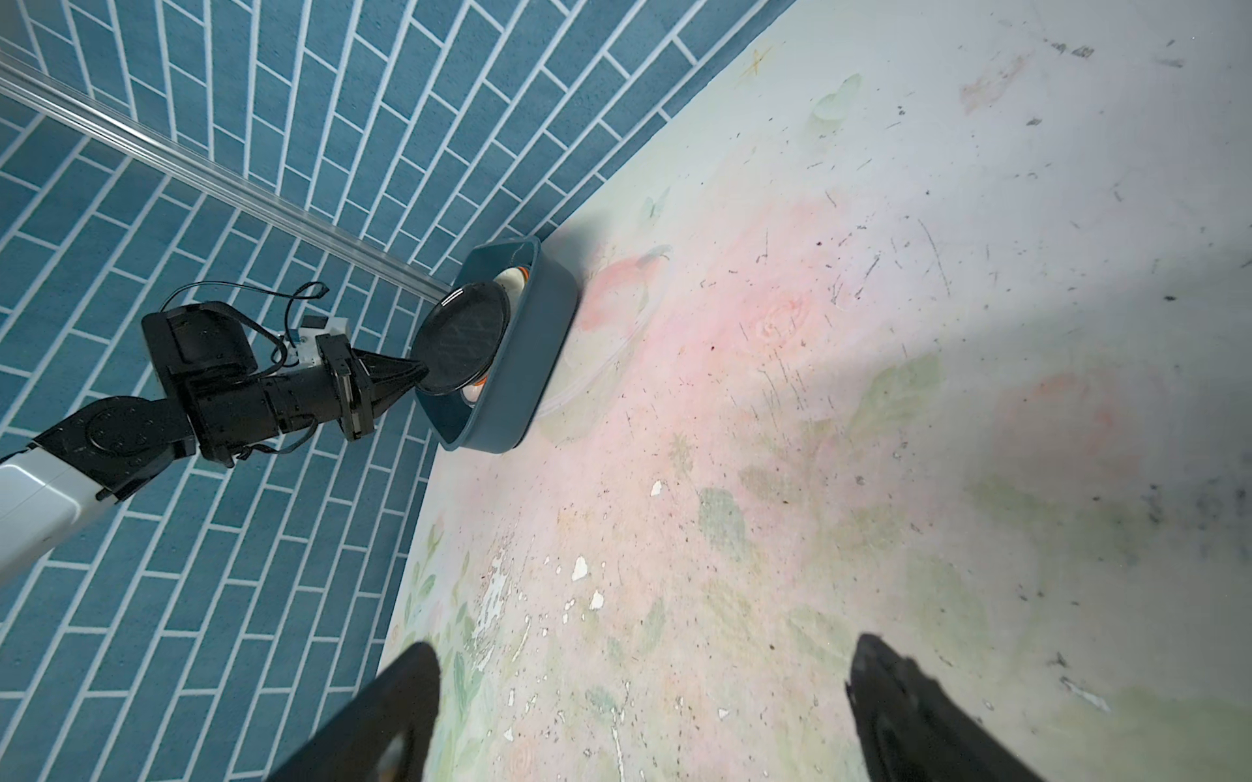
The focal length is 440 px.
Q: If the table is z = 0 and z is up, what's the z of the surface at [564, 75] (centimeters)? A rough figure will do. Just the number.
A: 10
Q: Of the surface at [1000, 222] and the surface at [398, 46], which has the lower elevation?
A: surface at [1000, 222]
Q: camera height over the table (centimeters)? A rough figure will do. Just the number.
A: 23
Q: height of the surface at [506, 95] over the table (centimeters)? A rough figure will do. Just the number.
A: 14
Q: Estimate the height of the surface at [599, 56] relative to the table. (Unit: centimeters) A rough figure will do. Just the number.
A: 9
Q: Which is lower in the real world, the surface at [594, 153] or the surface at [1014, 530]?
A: surface at [1014, 530]
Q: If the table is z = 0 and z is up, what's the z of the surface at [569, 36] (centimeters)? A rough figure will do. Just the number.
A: 12
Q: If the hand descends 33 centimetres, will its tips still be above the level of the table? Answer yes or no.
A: No
